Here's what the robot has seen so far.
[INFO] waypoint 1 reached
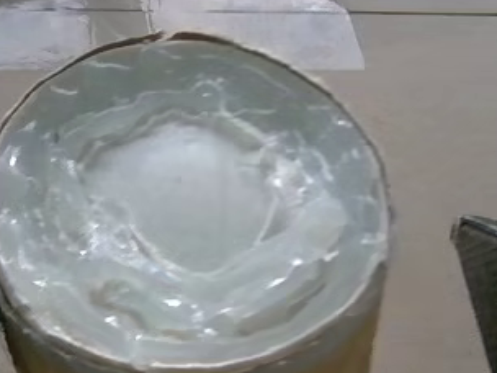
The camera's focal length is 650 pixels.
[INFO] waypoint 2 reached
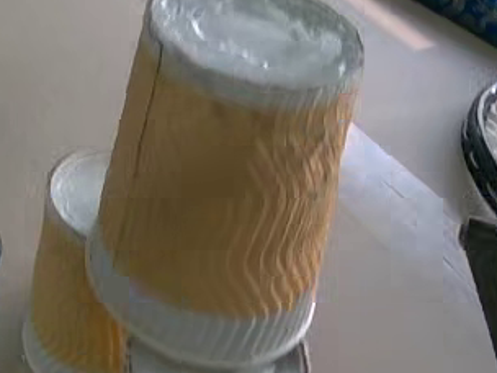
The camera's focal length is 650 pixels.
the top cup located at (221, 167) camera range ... 13.7 cm
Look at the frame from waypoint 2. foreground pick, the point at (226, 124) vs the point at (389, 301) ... the point at (226, 124)
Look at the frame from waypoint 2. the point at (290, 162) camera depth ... 13.9 cm
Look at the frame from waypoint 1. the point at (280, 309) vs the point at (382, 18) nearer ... the point at (280, 309)
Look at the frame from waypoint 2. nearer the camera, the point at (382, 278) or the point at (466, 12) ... the point at (382, 278)
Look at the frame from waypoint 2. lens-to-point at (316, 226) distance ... 15.7 cm
